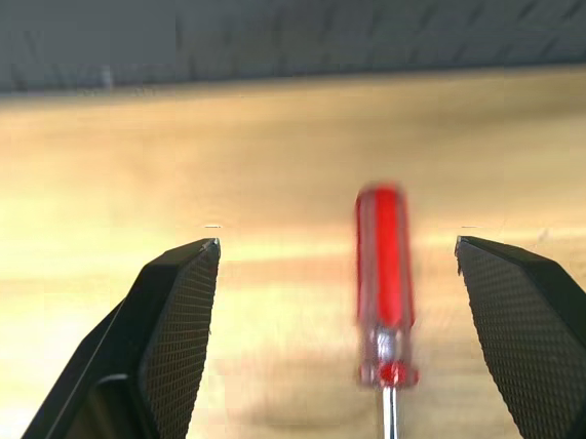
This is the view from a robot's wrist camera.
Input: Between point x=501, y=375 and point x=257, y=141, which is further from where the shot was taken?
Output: point x=257, y=141
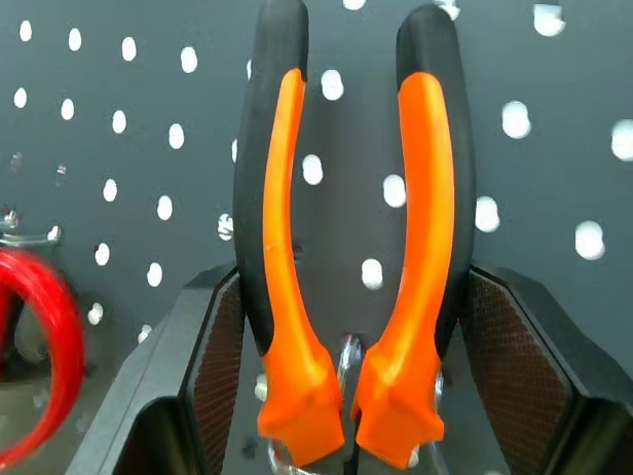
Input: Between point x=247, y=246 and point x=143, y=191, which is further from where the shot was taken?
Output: point x=143, y=191
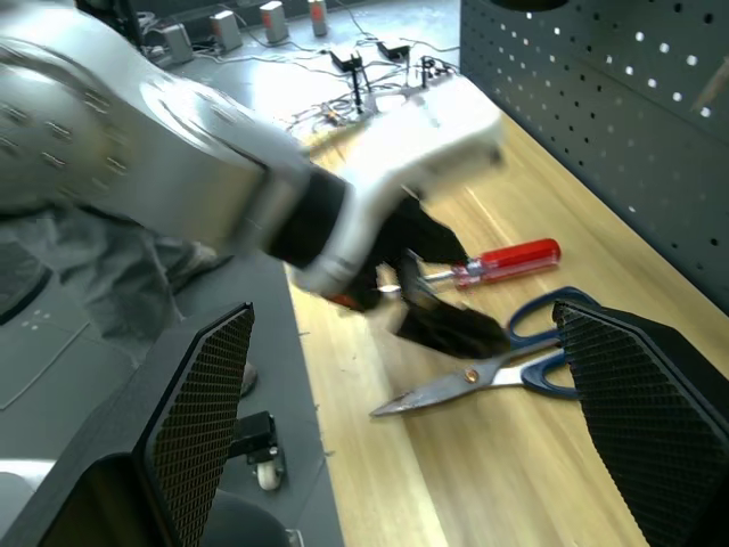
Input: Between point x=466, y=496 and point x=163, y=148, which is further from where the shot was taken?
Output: point x=466, y=496
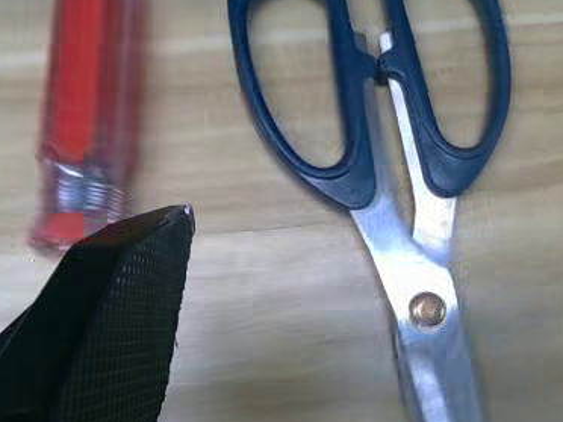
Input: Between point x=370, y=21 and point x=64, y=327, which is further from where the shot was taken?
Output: point x=370, y=21
